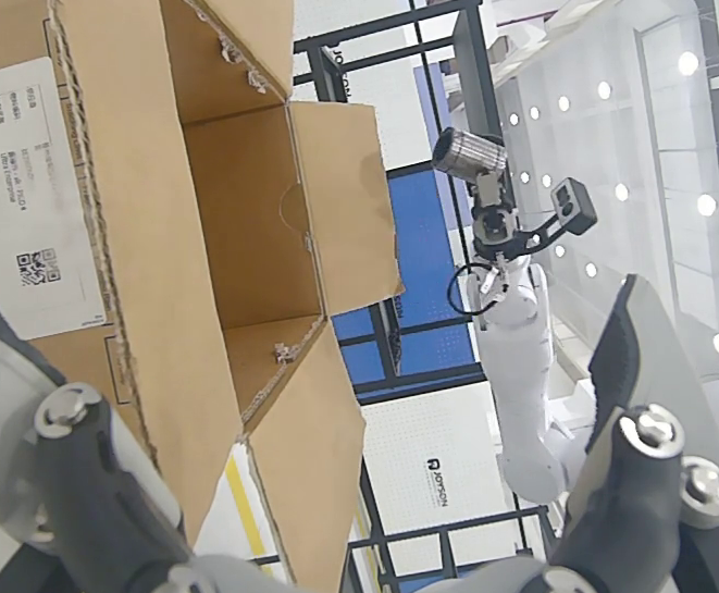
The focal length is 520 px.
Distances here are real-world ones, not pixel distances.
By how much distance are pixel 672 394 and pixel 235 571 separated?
0.246ft

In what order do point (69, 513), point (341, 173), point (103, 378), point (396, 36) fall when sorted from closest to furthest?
1. point (69, 513)
2. point (103, 378)
3. point (341, 173)
4. point (396, 36)

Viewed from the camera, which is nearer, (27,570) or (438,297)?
(27,570)

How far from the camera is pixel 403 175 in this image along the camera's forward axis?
3193mm

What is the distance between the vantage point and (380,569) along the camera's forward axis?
12.476ft

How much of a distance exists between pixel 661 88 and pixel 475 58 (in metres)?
5.124

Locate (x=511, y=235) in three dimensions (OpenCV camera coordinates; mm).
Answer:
(188, -75, 637)

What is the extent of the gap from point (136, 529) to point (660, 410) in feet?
0.255

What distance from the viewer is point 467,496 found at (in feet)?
12.099

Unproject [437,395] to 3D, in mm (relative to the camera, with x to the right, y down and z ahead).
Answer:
(525, 661, 3536)

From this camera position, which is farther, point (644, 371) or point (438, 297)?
point (438, 297)

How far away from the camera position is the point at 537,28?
5.803 metres

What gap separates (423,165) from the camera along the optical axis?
3134mm

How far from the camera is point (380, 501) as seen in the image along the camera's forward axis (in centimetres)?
376.5

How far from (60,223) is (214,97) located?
0.842 feet

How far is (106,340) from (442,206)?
10.222 feet

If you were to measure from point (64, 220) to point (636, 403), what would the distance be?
9.82 inches

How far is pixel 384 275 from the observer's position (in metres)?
0.624

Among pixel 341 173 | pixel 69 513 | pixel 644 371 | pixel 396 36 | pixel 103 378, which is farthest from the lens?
pixel 396 36

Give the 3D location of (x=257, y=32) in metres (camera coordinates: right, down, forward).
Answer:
(-0.077, -0.197, 0.375)

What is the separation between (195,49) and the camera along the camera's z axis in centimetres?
34.9

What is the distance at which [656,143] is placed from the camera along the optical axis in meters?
5.255
